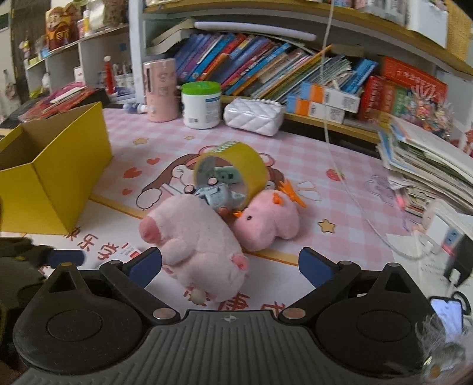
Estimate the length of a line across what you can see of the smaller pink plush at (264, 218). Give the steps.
Real span ≈ 5.3 cm
Endpoints: (256, 195), (273, 241)
Apparent span = √((273 - 256)² + (241 - 195)²) = 49 px
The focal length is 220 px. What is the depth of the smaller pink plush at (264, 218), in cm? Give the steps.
Depth = focal length · real span / apparent span = 220 · 5.3 / 49 = 23.8 cm
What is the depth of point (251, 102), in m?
0.473
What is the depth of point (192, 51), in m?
0.539
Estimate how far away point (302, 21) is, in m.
0.421
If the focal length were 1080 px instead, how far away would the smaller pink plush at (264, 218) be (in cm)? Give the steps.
Depth = focal length · real span / apparent span = 1080 · 5.3 / 49 = 116.8 cm
